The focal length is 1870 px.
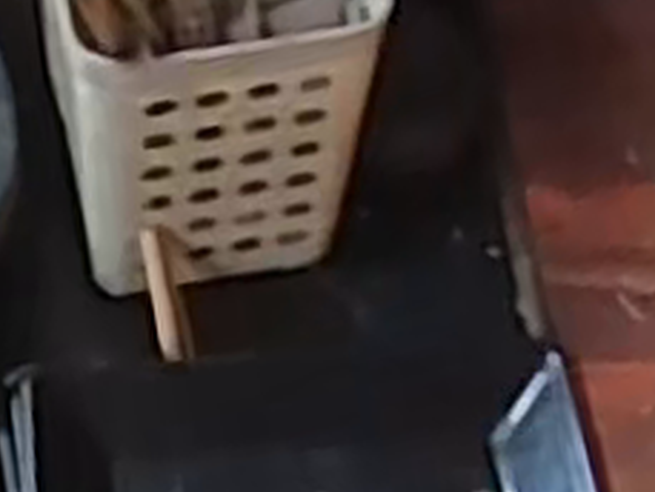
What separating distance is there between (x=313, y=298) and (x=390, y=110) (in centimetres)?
8.5

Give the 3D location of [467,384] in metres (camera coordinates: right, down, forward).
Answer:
(0.057, 0.057, 0.772)

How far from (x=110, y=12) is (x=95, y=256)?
0.425ft

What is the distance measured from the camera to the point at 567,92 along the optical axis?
2.540 ft

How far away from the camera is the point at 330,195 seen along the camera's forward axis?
71.3 cm

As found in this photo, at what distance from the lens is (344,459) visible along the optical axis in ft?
2.198

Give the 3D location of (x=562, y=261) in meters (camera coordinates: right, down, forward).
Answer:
(0.089, 0.006, 0.724)

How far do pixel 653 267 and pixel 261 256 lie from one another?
0.489 feet

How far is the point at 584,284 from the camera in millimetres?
716

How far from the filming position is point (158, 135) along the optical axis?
0.657 m

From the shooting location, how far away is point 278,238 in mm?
728

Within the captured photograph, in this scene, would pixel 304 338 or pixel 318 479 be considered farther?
pixel 304 338

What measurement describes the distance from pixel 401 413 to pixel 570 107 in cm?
14.2

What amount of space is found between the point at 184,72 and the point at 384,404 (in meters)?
0.200

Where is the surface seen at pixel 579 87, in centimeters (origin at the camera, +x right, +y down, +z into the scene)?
(10.2, -6.4, 77.5)

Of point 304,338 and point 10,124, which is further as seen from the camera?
point 304,338

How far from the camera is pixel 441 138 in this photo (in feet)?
2.545

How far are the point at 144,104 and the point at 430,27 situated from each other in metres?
0.173

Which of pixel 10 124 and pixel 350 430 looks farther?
pixel 350 430

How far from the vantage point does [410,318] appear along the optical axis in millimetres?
781

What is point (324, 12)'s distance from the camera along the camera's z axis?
0.688m
